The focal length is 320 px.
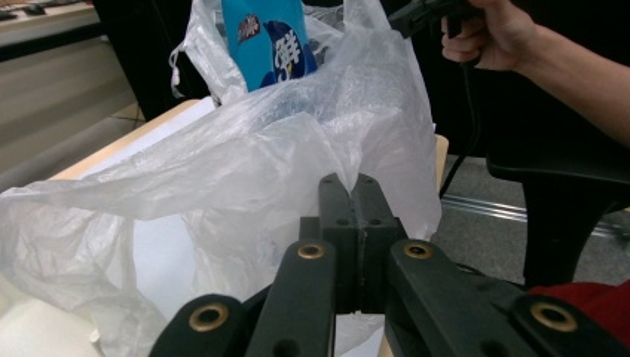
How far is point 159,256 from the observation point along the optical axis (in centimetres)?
36.3

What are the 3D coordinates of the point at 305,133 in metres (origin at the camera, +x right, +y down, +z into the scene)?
(-0.004, -0.020, 0.140)

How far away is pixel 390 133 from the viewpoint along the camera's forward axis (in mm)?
155

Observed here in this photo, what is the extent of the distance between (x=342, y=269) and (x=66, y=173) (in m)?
0.615

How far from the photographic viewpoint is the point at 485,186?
149.7 centimetres

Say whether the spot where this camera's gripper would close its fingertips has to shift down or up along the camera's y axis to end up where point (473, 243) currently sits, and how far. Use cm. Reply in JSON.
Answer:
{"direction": "down", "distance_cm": 24.1}

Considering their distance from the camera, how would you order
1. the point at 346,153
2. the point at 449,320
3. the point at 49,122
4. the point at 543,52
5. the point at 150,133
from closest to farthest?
the point at 449,320 → the point at 346,153 → the point at 543,52 → the point at 150,133 → the point at 49,122

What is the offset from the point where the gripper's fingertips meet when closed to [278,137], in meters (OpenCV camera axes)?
(-0.026, -0.025, 0.027)

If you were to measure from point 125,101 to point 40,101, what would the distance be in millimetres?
392

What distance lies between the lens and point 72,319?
0.991 ft

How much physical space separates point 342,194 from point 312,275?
0.041m

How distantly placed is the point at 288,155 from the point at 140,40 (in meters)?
1.516

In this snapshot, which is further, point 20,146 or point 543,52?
point 20,146

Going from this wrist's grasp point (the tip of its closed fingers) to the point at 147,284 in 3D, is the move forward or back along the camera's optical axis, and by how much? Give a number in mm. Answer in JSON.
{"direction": "forward", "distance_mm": 220}

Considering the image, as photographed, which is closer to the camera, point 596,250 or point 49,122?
point 596,250

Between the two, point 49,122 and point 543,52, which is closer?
point 543,52

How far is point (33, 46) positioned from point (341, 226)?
133.9 cm

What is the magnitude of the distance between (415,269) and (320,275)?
0.019 m

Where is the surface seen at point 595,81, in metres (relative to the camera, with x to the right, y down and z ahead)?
(0.317, -0.111, 0.363)

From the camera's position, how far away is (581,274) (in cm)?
108.7

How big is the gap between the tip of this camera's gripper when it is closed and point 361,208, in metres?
0.024

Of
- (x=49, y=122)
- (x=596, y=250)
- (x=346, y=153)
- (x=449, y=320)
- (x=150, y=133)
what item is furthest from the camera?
(x=49, y=122)

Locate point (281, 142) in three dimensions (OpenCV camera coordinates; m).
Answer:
(-0.014, -0.016, 0.138)

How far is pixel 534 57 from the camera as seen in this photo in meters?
0.363

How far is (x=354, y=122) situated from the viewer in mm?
154

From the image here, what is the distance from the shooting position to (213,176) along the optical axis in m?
0.135

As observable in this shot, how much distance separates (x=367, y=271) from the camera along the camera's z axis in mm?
80
